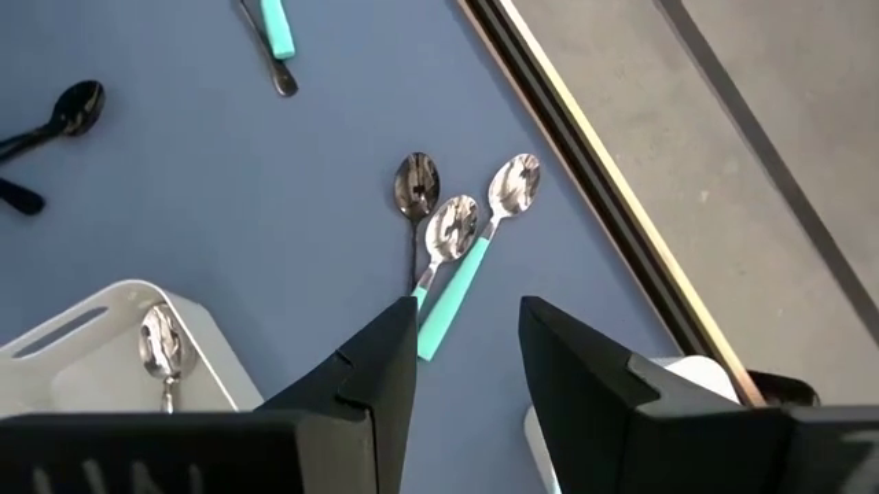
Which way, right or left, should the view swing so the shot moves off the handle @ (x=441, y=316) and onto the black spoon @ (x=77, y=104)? Left.
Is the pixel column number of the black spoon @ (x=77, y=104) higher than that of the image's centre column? No.
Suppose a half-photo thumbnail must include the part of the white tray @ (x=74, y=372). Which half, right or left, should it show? Left.
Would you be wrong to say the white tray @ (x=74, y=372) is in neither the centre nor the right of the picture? No.
